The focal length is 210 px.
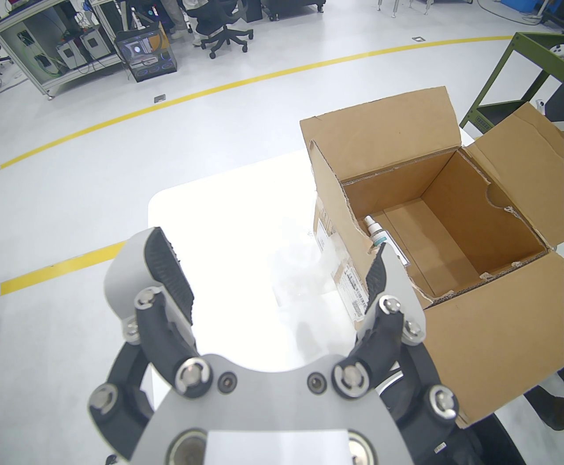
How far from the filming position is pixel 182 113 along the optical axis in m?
1.834

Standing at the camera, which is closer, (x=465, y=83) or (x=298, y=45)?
(x=465, y=83)

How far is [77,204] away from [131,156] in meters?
0.520

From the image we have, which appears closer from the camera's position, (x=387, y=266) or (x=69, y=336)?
(x=387, y=266)

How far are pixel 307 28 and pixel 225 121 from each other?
77.69 inches

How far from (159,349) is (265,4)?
4044 millimetres

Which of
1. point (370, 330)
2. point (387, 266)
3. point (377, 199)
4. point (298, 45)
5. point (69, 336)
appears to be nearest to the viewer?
point (370, 330)

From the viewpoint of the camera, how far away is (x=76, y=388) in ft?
3.033

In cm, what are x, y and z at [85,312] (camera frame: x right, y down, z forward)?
(-102.8, 42.5, 109.0)

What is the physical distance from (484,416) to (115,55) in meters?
3.605

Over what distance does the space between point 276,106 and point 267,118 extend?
0.585 ft

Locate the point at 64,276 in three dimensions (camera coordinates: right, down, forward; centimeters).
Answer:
(-126.5, 25.2, 119.7)

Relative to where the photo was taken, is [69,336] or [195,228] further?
[69,336]

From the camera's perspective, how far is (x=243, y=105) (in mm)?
1808

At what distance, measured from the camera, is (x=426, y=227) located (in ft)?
1.602

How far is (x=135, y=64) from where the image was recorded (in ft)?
6.814

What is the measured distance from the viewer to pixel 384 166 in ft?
1.253

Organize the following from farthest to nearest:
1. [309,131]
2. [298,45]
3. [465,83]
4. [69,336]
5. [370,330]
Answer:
[298,45] > [465,83] > [69,336] > [309,131] > [370,330]

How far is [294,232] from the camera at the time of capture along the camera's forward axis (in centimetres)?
52.6

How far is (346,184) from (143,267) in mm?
373

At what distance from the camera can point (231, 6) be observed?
2.038m

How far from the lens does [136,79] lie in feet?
7.107

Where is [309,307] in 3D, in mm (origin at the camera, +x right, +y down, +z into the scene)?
(75, 151, 438)
